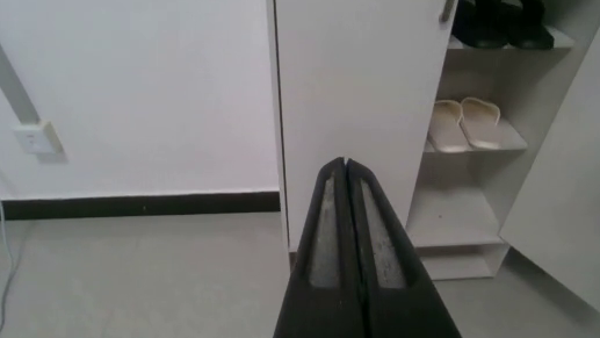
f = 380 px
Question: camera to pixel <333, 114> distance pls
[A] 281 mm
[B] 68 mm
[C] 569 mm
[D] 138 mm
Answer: C

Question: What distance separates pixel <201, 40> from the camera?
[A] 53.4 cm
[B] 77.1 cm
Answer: B

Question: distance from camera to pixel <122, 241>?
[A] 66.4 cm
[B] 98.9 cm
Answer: B

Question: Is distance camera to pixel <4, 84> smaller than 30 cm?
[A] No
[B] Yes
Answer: A

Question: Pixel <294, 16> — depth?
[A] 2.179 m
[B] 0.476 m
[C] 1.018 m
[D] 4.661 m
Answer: B

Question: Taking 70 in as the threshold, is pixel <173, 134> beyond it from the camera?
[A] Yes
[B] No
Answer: B

